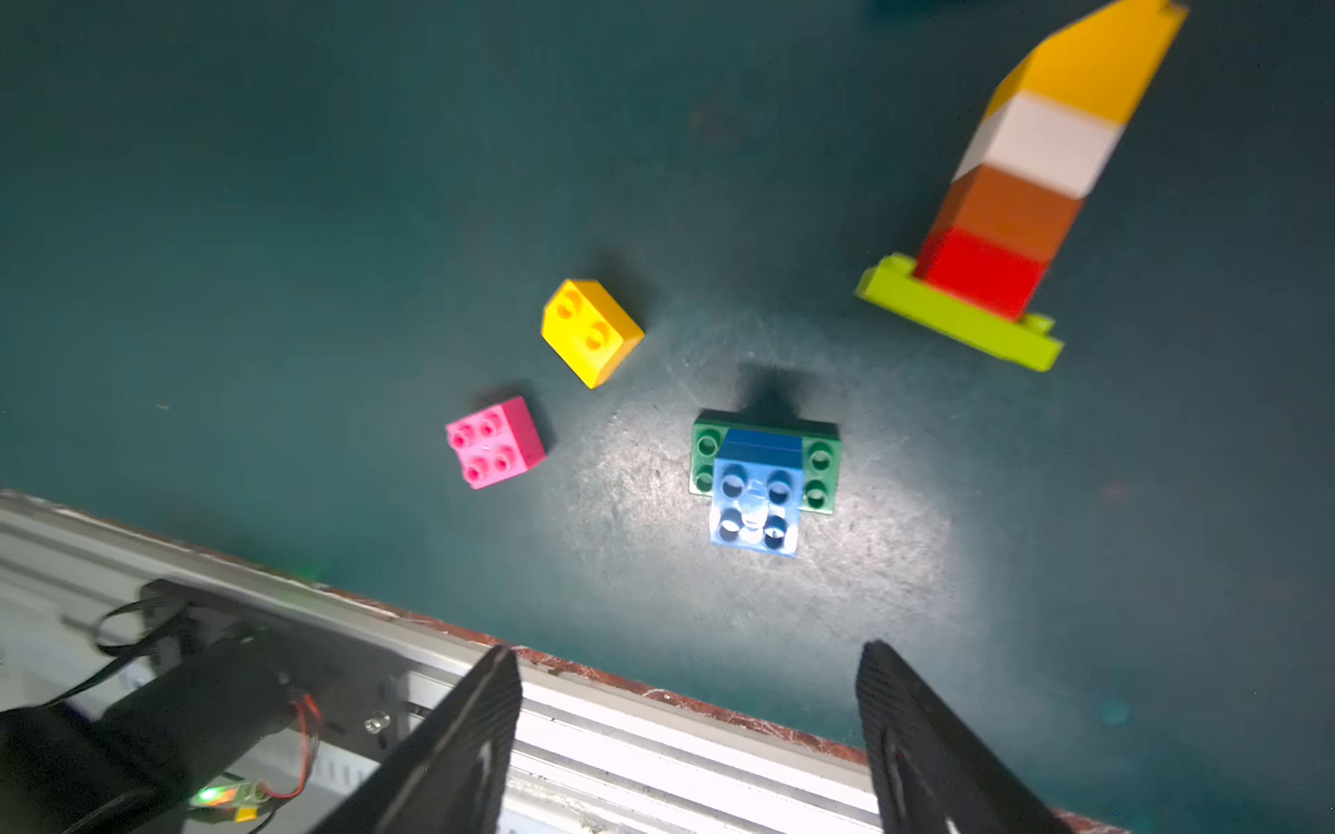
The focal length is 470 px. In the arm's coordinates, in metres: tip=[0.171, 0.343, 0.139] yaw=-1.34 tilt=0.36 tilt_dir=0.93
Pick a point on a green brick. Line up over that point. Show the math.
Green brick: at (822, 447)
Where the gripper would land: (729, 514)
Offset right in the image ≈ 0.034 m
Offset up in the image ≈ 0.017 m
Image right, in the arm's axes = (cos(yaw), sin(yaw)) = (cos(-1.34), sin(-1.34)) = (0.229, -0.973)
Image up, in the arm's axes = (-sin(yaw), cos(yaw)) = (0.973, 0.229)
Move = offset right × image right + offset up × image up = 0.034 × (0.229, -0.973) + 0.017 × (0.973, 0.229) = (0.024, -0.029) m
Goal = tip + move = (0.171, 0.343) + (0.024, -0.029) = (0.195, 0.314) m
Length of the move = √(0.024² + (-0.029)²) = 0.038 m
Lined up before moving (within 0.02 m)? 0.038 ≥ 0.02, so no
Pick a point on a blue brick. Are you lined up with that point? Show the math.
Blue brick: at (758, 473)
Where the gripper would land: (729, 514)
Offset right in the image ≈ 0.010 m
Offset up in the image ≈ 0.015 m
Image right, in the arm's axes = (cos(yaw), sin(yaw)) = (cos(-1.34), sin(-1.34)) = (0.229, -0.973)
Image up, in the arm's axes = (-sin(yaw), cos(yaw)) = (0.973, 0.229)
Move = offset right × image right + offset up × image up = 0.010 × (0.229, -0.973) + 0.015 × (0.973, 0.229) = (0.017, -0.006) m
Goal = tip + move = (0.171, 0.343) + (0.017, -0.006) = (0.188, 0.337) m
Length of the move = √(0.017² + (-0.006)²) = 0.018 m
Lined up (within 0.02 m)? 0.018 < 0.02, so yes
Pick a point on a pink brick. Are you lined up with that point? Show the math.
Pink brick: at (494, 438)
Where the gripper would land: (729, 514)
Offset right in the image ≈ -0.116 m
Offset up in the image ≈ 0.013 m
Image right, in the arm's axes = (cos(yaw), sin(yaw)) = (cos(-1.34), sin(-1.34)) = (0.229, -0.973)
Image up, in the arm's axes = (-sin(yaw), cos(yaw)) = (0.973, 0.229)
Move = offset right × image right + offset up × image up = -0.116 × (0.229, -0.973) + 0.013 × (0.973, 0.229) = (-0.014, 0.116) m
Goal = tip + move = (0.171, 0.343) + (-0.014, 0.116) = (0.157, 0.459) m
Length of the move = √((-0.014)² + 0.116²) = 0.117 m
Lined up (within 0.02 m)? 0.117 ≥ 0.02, so no
